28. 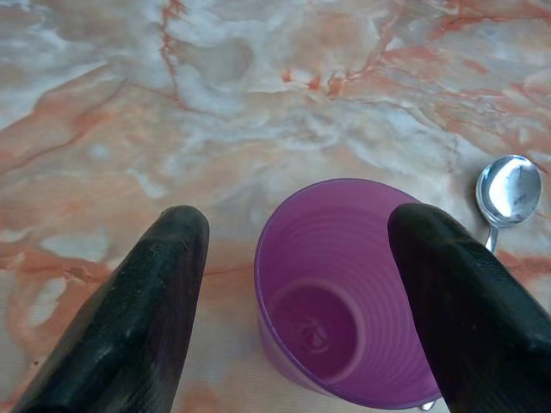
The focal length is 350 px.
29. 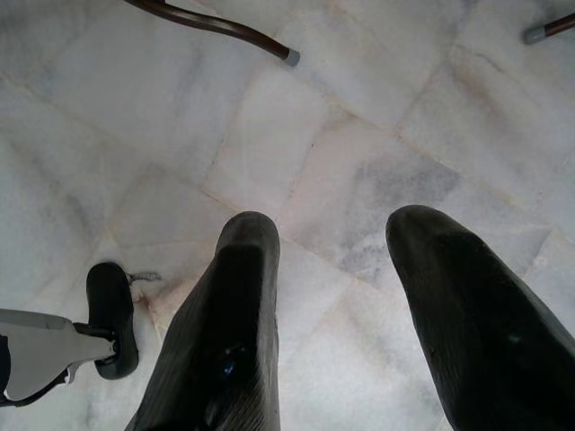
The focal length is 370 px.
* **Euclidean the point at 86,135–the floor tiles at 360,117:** 500 mm
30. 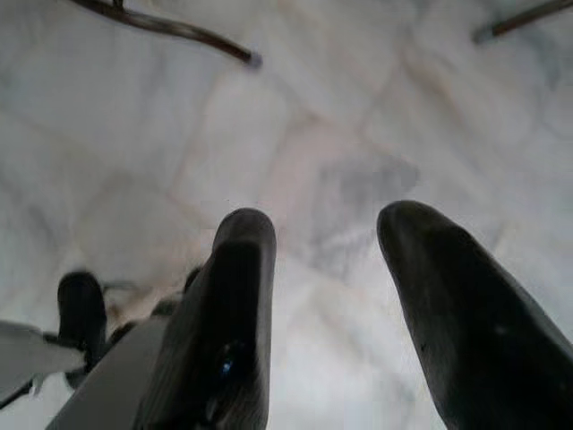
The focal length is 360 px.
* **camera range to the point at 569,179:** 710 mm
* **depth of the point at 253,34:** 675 mm
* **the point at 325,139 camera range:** 666 mm
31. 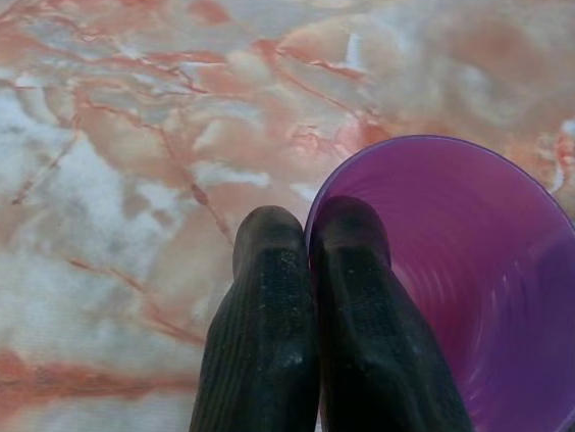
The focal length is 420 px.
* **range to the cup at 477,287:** 133 mm
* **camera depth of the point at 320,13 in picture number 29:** 671 mm
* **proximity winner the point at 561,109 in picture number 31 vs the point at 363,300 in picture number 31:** the point at 363,300 in picture number 31
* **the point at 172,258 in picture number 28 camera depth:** 72 mm
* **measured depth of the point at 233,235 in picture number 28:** 206 mm
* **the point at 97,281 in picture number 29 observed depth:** 605 mm
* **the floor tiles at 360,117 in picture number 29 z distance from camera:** 658 mm
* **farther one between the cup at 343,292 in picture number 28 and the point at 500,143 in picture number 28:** the point at 500,143 in picture number 28
